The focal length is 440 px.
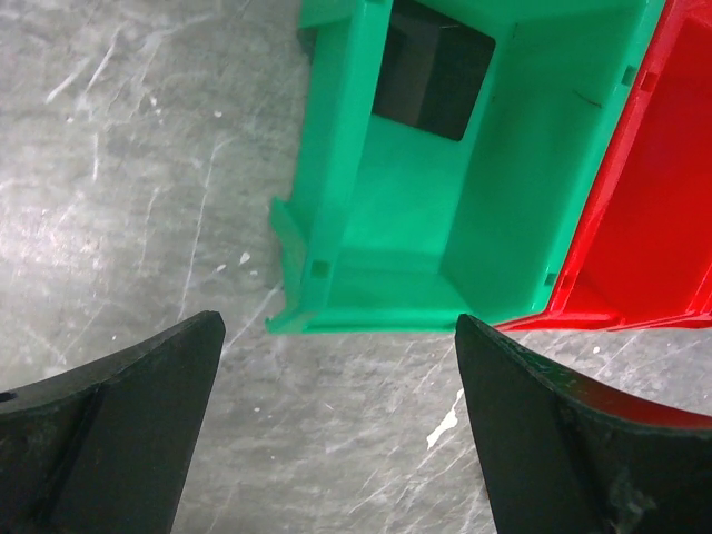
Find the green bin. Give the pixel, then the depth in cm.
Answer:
(367, 256), 25.3 cm

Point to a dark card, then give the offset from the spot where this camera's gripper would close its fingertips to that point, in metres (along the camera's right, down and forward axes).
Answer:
(432, 83), offset (0.038, -0.114, 0.074)

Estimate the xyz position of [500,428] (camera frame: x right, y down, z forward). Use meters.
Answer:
(0.035, 0.038, 0.105)

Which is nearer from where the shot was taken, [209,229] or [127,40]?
[127,40]

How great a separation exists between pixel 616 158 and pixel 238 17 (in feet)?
0.565

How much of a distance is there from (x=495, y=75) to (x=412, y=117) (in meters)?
0.053

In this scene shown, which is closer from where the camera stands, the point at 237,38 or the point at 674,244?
the point at 237,38

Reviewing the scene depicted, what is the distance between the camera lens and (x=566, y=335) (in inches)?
13.73

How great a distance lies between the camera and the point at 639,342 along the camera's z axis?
15.31 inches

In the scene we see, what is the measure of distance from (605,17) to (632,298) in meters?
0.180

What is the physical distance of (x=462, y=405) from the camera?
1.108 ft

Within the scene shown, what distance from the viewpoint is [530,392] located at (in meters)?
0.088

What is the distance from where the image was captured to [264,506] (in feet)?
1.010

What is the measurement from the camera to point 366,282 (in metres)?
0.242

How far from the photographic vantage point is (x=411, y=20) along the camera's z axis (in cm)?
20.5

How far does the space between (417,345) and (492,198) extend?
0.373 ft

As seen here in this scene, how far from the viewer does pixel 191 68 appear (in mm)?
186

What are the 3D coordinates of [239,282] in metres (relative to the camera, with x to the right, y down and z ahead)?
(-0.062, 0.006, 0.233)

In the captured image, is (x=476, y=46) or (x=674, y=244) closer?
(x=476, y=46)
